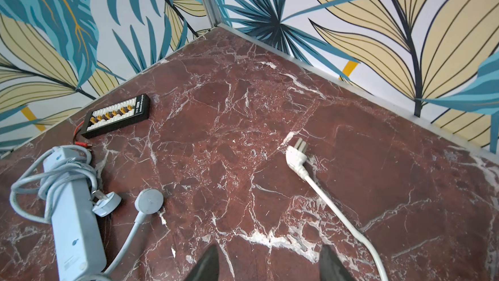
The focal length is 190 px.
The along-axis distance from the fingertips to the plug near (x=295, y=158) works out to 20.6 cm.
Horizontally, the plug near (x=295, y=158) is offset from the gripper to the right.
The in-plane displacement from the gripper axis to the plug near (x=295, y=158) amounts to 4.4 cm right and 6.8 cm down.
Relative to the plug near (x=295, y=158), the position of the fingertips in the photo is lower.
